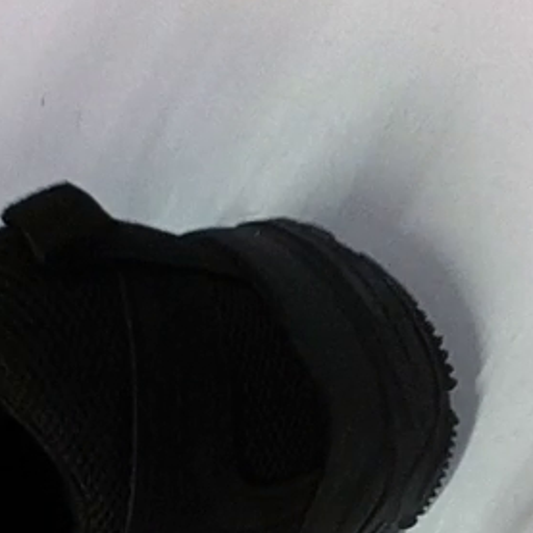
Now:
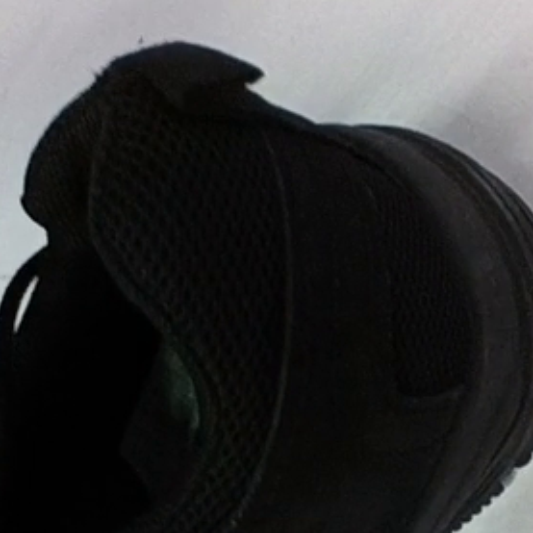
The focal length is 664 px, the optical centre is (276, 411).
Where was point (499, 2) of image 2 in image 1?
[304, 4]
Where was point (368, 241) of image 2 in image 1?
moved
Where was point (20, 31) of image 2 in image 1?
out of view
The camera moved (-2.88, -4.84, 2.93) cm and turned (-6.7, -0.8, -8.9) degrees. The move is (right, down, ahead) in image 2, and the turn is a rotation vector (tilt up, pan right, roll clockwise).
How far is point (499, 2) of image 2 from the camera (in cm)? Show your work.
In image 1: (304, 4)
Lens distortion: too large to triangulate
Estimated depth ≈ 16.6 cm
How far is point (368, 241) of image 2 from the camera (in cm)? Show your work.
In image 1: it moved, so can't triangulate
Estimated depth ≈ 9.3 cm
